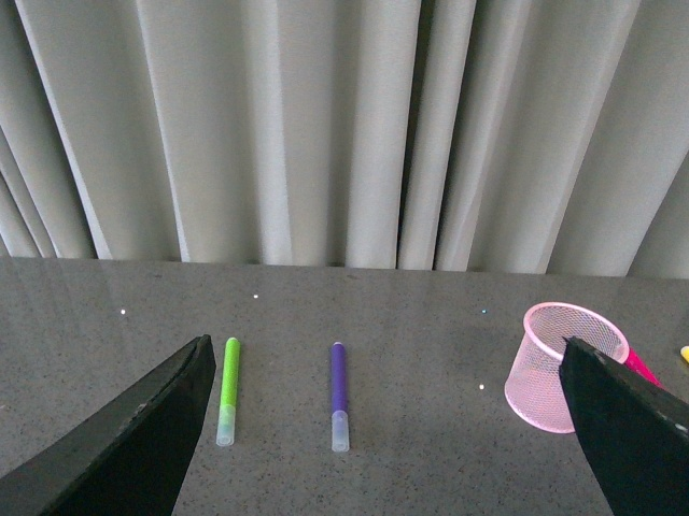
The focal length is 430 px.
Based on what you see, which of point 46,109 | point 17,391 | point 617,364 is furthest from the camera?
point 46,109

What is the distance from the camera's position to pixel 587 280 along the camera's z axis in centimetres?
67.3

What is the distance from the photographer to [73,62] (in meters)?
0.50

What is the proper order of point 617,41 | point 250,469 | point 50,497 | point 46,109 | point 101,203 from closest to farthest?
point 50,497 < point 250,469 < point 617,41 < point 46,109 < point 101,203

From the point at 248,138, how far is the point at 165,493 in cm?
56.2

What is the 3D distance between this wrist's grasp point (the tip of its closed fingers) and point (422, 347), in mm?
433

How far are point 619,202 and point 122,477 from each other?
0.72 meters

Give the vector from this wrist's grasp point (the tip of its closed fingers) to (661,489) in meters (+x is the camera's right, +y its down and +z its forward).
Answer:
(0.045, 0.017, -0.029)

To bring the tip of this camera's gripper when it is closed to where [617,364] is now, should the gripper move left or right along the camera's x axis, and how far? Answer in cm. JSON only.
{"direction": "right", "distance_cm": 4.7}

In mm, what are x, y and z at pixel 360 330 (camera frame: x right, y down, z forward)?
(20, 83, 540)

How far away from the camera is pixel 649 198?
0.60m

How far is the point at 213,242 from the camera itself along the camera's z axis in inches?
25.63

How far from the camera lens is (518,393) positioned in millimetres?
434

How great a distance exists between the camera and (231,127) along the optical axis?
57.6cm

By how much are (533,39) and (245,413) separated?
54.1 centimetres

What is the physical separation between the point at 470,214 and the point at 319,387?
0.33m

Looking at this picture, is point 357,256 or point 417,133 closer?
point 417,133

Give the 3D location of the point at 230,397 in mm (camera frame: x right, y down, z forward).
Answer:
(-113, 132, 425)

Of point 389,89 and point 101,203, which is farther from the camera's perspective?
point 101,203

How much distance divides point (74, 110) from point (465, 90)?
18.95 inches

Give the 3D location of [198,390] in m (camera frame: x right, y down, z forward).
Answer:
(-0.031, 0.027, 0.092)

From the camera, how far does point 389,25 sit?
0.48 metres

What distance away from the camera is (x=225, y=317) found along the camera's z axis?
546 millimetres

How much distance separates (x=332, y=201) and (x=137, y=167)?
281mm

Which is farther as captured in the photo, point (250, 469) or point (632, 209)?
point (632, 209)

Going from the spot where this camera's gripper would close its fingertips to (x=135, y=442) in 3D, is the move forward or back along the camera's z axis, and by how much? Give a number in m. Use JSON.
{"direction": "back", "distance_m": 0.033}

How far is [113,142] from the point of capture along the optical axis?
0.57 m
